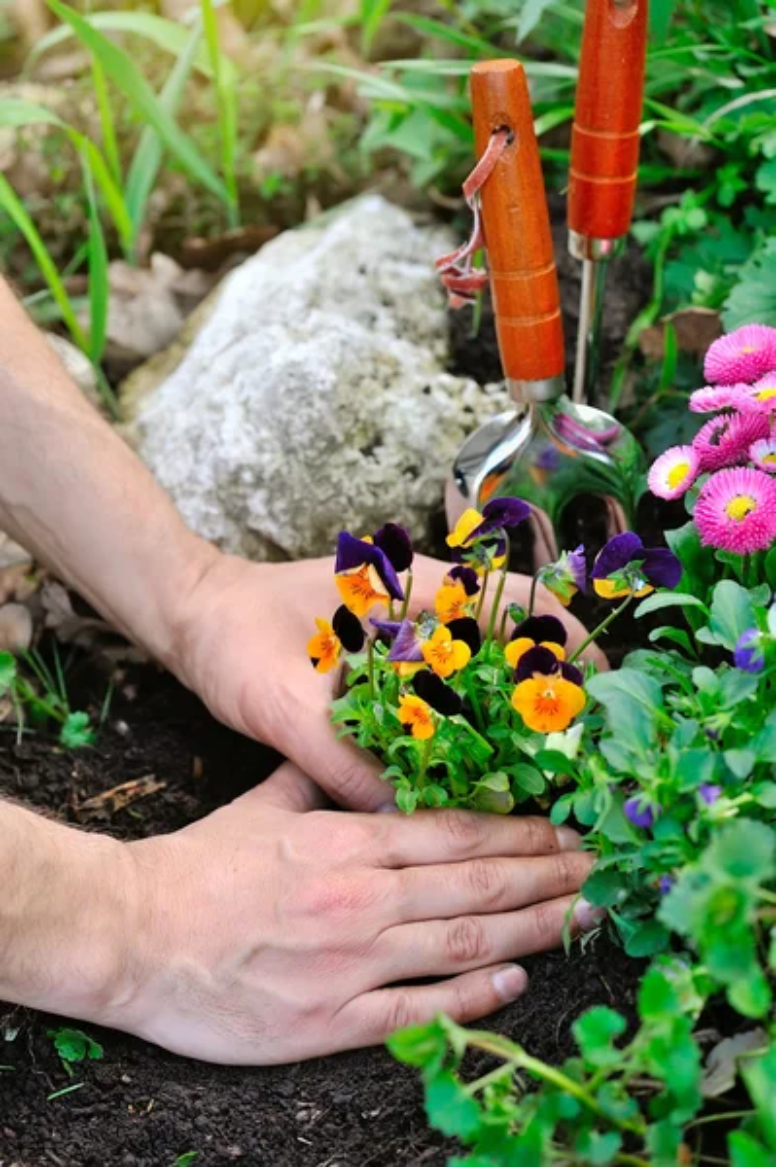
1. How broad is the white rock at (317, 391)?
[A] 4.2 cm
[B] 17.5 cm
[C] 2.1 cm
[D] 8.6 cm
B
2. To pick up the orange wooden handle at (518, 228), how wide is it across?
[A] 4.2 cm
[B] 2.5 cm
B
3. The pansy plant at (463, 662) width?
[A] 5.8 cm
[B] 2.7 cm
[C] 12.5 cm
C
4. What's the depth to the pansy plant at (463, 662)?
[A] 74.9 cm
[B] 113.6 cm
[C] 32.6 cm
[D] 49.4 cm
A
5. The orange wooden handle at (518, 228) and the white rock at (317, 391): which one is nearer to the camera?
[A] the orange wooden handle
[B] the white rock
A
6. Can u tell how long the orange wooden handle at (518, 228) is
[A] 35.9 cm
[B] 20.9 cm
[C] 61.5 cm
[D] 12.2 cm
D
